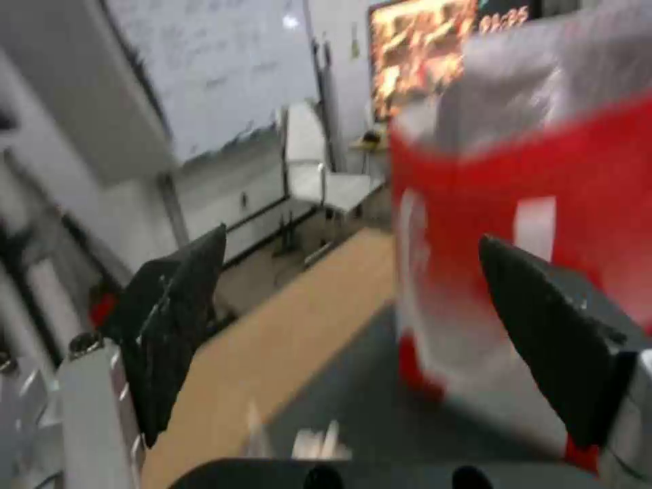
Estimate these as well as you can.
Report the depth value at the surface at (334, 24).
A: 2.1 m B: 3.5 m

B

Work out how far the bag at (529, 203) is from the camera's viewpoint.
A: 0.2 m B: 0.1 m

A

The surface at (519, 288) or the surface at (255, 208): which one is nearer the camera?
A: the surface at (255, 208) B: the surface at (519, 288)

B

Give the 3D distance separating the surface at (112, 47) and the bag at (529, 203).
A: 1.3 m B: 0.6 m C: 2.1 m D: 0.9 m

A

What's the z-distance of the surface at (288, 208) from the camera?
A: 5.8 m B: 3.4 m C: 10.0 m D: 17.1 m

B

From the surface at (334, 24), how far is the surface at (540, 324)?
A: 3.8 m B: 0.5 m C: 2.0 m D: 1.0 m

A

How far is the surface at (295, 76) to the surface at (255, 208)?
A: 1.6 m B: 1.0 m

B

